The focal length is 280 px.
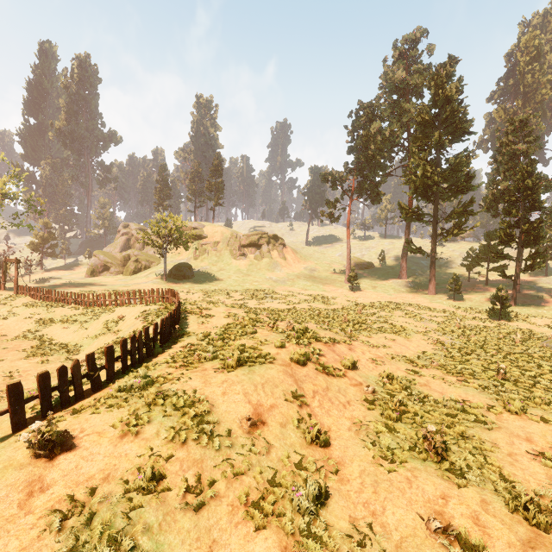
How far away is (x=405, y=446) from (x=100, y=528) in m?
6.86

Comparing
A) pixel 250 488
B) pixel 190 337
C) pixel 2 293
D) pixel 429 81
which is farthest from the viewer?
pixel 429 81

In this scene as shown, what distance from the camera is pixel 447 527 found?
16.4 feet

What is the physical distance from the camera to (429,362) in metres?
14.2

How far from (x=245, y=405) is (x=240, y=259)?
155 feet

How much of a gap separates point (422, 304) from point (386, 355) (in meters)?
23.5

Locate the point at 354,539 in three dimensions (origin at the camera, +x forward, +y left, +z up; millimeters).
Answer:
(4773, -1350, -4557)

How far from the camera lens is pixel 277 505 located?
5336 mm

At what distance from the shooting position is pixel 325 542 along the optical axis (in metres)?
4.63

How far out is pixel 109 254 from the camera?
5581cm

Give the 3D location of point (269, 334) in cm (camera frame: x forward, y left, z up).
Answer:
(1317, 31, -278)

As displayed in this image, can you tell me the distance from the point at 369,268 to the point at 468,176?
25944mm

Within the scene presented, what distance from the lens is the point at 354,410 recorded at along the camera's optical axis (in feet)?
29.2

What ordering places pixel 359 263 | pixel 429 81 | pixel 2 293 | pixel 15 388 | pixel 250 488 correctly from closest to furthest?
pixel 250 488 < pixel 15 388 < pixel 2 293 < pixel 429 81 < pixel 359 263

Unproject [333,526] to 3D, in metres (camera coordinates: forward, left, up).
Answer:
(4.98, -1.03, -4.52)

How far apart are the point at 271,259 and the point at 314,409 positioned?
46.5 metres

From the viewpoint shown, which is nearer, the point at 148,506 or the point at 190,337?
the point at 148,506

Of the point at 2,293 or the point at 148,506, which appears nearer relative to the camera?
the point at 148,506

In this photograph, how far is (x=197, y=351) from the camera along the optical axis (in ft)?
37.1

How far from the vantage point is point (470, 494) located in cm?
585

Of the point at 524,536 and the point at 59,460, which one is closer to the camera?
the point at 524,536

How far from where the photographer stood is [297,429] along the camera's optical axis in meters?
7.46

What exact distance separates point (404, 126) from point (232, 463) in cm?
5805
